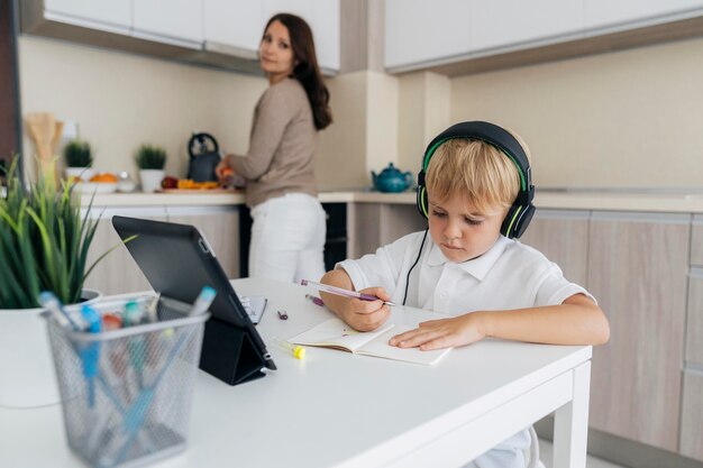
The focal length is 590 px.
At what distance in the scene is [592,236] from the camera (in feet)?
6.93

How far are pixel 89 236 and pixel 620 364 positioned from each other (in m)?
1.91

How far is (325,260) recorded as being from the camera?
2.97 m

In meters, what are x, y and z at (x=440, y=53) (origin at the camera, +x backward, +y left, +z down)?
(-2.97, -0.45, -0.91)

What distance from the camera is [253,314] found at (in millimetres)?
960

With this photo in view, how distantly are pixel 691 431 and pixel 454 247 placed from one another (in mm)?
1372

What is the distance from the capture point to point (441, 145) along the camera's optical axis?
112 cm

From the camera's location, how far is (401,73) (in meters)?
3.32

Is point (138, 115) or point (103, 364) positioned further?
point (138, 115)

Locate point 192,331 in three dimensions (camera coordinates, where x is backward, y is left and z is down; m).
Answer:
(-0.48, 0.13, 0.08)

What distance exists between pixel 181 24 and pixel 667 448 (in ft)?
8.40

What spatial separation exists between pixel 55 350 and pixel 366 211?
8.20ft

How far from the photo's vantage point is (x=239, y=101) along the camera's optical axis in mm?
3324

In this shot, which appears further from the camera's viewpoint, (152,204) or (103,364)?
(152,204)

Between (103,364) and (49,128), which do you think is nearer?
(103,364)

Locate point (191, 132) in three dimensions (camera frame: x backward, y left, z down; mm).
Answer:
(-3127, 849, -536)

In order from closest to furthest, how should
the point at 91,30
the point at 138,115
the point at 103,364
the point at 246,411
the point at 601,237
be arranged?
the point at 103,364, the point at 246,411, the point at 601,237, the point at 91,30, the point at 138,115

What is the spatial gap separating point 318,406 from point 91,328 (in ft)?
0.79

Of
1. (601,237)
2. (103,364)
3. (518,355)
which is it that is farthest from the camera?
(601,237)

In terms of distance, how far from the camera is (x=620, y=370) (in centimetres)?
207

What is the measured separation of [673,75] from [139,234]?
256cm

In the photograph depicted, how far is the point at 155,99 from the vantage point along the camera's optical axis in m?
2.99

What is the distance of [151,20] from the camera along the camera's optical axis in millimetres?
2555
